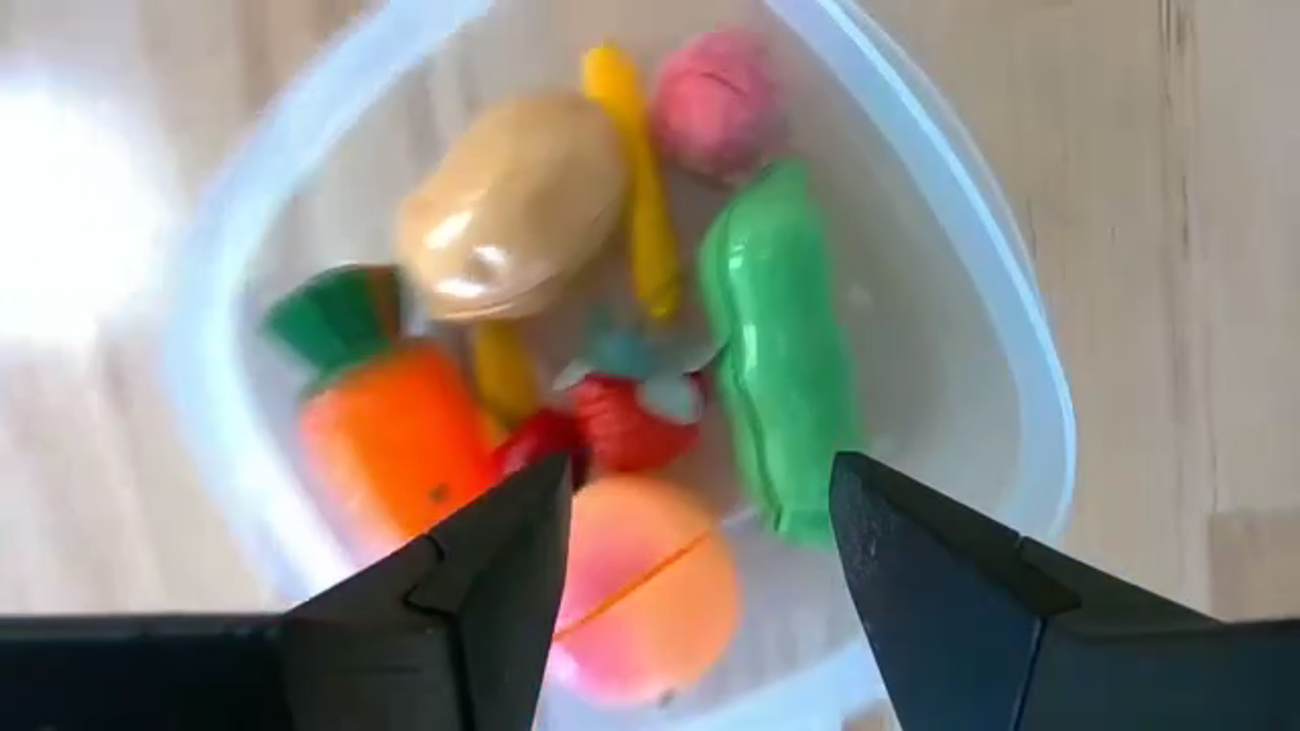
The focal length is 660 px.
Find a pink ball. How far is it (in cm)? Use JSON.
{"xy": [716, 118], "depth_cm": 14.5}
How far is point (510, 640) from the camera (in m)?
0.072
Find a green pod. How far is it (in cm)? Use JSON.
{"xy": [764, 264], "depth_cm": 13.8}
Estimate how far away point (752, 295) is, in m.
0.140
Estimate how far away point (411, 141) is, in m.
0.186
